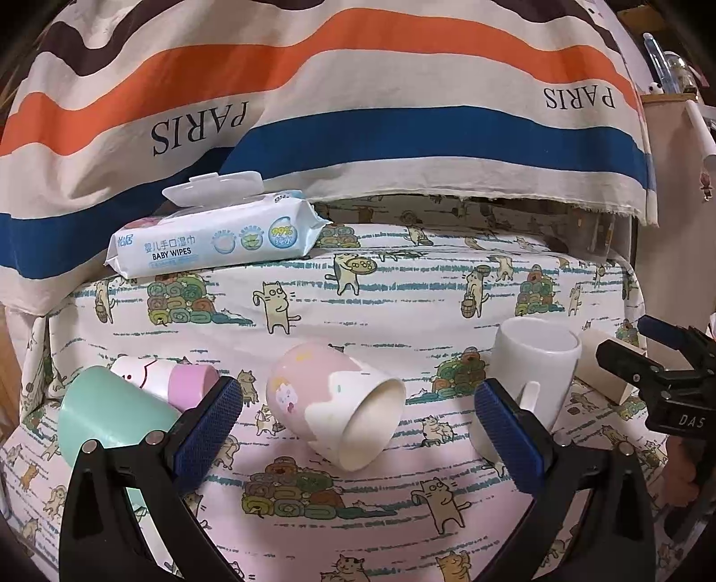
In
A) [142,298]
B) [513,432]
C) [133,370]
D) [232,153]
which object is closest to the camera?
[513,432]

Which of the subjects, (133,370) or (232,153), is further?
(232,153)

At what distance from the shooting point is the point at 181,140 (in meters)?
0.20

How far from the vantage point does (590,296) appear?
1.043ft

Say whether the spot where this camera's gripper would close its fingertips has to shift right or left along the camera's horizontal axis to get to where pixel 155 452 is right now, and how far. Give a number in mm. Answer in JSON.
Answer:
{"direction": "left", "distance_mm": 59}

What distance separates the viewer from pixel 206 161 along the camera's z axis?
26.4 centimetres

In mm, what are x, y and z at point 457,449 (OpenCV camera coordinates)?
(90, 135, 209)

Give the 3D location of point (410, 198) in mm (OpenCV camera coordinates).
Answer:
(80, -150, 388)

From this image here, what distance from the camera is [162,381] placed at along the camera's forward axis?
19.3 centimetres

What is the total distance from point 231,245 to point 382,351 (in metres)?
0.18

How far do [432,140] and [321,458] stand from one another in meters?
0.34

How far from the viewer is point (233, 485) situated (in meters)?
0.16

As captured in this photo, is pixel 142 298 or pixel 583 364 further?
pixel 583 364

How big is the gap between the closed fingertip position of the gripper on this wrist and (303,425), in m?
0.09

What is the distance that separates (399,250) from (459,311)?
9.3 cm

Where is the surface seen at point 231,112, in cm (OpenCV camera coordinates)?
(-14.0, -20.9, 23.1)

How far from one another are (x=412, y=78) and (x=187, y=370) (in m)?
0.39

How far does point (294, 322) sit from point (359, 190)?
6.78 inches

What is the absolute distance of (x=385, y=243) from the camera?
1.073 feet

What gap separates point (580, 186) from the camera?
0.27 m

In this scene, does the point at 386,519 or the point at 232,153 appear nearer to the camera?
the point at 386,519

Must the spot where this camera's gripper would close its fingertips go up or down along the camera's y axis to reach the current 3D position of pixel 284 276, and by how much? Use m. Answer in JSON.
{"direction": "up", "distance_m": 0.055}

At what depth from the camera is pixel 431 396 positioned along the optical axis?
0.945 feet

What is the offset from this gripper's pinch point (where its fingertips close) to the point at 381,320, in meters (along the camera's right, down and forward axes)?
(0.024, -0.015, 0.132)

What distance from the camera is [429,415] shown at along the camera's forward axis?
259mm

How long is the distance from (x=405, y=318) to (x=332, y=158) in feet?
0.65

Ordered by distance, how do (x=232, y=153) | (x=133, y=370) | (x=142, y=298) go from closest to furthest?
(x=133, y=370), (x=142, y=298), (x=232, y=153)
